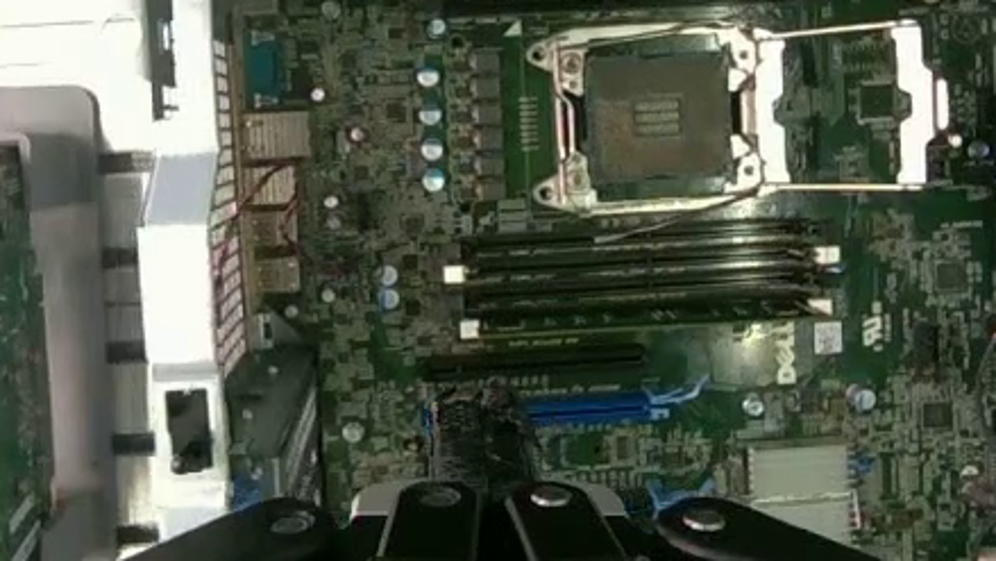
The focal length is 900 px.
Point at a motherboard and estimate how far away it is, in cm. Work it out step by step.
Pixel: (631, 169)
Edges: (239, 236), (990, 236)
Span in pixels = 990 − 239 = 751 px
Physical span ≈ 30.5 cm
Distance from the camera = focal length × physical span / span in pixels = 900 × 30.5 / 751 = 36.6 cm
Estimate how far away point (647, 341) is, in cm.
36.4
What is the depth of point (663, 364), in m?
0.36
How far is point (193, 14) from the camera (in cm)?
22.0
